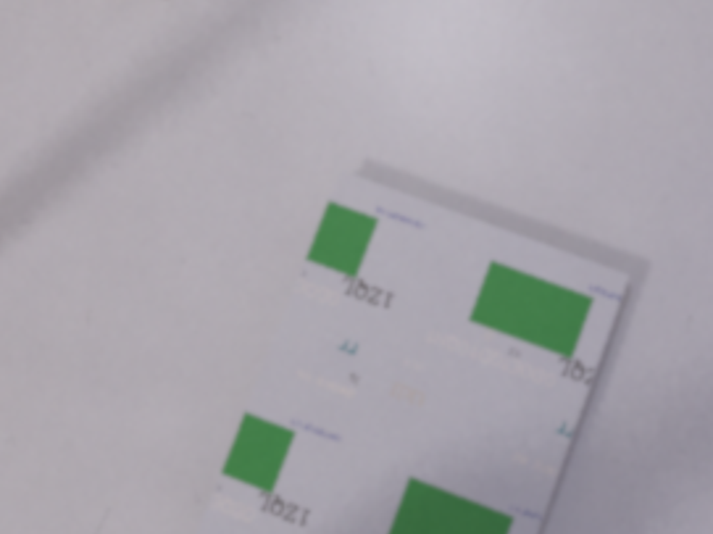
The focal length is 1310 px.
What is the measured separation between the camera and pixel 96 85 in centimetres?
66.4

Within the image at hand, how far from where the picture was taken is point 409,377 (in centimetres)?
61.7

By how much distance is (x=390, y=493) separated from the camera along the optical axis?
60.9cm

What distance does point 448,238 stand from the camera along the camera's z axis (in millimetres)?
626

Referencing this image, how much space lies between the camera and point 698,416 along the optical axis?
0.614 m

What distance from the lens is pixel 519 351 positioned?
24.20 inches
